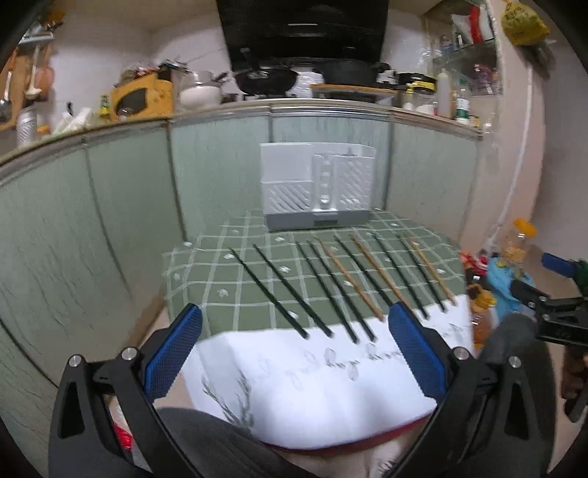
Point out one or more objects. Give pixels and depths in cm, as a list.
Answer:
- tablecloth (319,371): 20.9 cm
- chopsticks (339,285): 33.6 cm

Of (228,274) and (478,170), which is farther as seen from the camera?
(478,170)

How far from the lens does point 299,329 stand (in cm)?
26.3

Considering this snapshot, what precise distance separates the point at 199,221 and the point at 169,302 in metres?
0.70

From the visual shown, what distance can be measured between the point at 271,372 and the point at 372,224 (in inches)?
16.86

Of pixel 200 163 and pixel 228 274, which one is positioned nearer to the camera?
pixel 228 274

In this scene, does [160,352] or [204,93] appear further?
[204,93]

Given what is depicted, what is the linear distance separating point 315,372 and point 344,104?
81.0 centimetres

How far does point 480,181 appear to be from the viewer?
69.7 centimetres

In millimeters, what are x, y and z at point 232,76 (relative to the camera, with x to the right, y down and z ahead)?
(-382, -1042, 1089)

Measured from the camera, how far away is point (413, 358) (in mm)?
76

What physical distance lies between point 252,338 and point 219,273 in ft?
0.48

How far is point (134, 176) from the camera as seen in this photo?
625 millimetres

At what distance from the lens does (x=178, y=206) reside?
0.94m

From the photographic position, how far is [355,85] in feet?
2.66

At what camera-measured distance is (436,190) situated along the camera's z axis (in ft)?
2.58

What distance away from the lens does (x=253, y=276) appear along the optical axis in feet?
1.16

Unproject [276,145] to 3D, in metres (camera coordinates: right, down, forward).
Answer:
(-0.035, -0.197, 0.423)
